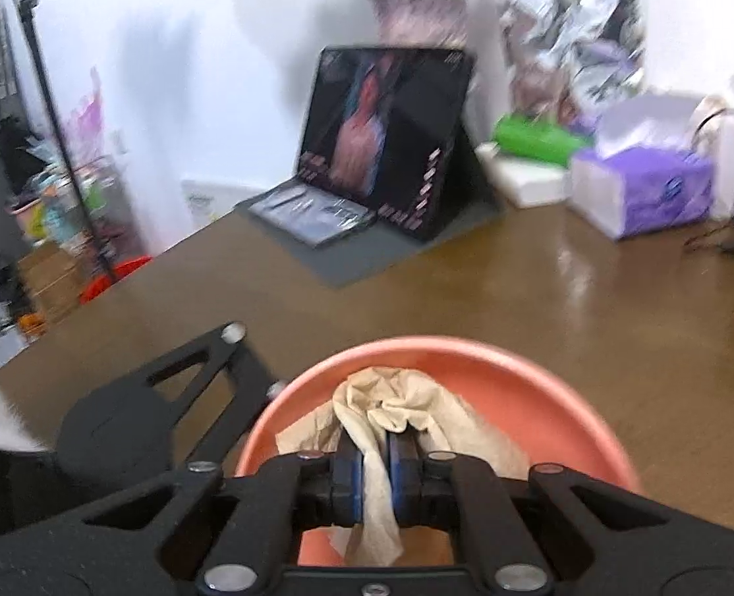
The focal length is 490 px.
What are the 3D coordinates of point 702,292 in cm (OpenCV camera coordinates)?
(28.9, -0.8, 35.5)

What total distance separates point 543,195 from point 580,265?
13.9 cm

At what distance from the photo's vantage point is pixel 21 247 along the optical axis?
7.306 ft

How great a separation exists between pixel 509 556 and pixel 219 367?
144 mm

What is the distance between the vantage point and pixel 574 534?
6.2 cm

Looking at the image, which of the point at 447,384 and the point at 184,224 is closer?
the point at 447,384

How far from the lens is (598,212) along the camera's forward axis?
0.463m

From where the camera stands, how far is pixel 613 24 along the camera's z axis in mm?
487

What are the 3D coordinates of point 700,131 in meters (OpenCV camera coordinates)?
(0.366, -0.190, 0.432)

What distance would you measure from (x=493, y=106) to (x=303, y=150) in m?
0.286

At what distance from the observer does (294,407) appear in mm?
160

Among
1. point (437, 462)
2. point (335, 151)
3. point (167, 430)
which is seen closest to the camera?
point (437, 462)

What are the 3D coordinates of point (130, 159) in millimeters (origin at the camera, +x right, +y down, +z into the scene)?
(-841, -499, 1566)

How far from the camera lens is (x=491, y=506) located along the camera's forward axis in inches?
2.85

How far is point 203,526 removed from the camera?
7.2 centimetres

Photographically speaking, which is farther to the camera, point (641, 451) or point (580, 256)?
point (580, 256)

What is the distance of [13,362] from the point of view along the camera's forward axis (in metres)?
0.437

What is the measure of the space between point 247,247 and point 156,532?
503mm

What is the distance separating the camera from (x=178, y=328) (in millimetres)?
433

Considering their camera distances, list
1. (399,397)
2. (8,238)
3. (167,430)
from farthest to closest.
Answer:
(8,238), (167,430), (399,397)

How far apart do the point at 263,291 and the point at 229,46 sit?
0.818m

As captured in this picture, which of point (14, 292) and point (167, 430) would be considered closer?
point (167, 430)

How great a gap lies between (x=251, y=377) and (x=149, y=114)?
1.454 m
